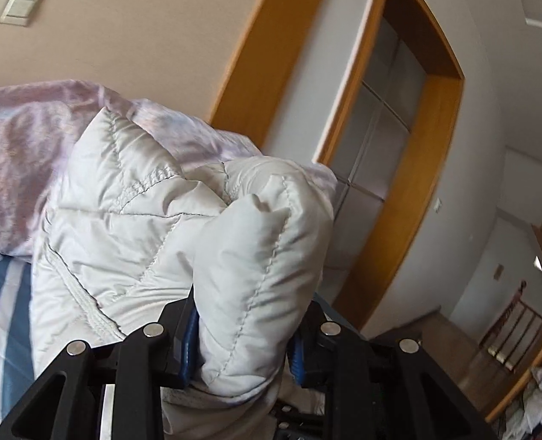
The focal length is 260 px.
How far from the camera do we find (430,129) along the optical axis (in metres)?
1.429

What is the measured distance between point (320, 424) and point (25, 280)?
0.451 metres

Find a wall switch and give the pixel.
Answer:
[10,7]

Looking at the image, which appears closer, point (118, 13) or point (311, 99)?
point (118, 13)

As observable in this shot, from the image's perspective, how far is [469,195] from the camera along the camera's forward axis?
2.073 metres

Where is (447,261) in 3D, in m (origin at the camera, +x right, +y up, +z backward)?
(1.827, -0.429, -2.235)

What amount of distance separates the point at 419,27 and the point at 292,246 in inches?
66.12

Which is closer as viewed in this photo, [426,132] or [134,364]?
[134,364]

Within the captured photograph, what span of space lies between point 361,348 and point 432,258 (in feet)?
7.602

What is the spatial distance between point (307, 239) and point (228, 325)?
0.114 feet

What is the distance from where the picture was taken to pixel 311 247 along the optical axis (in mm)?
78

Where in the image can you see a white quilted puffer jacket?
(142, 214)

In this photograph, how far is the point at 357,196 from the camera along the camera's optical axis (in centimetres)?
149.8

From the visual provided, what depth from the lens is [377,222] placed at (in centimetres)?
163.6

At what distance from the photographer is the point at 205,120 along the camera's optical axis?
0.590m

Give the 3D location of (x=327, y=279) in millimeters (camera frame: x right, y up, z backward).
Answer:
(375, -391, -1677)

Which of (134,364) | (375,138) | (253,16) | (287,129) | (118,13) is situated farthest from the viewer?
(375,138)

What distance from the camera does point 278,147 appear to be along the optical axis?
2.385ft

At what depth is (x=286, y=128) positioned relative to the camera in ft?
2.340
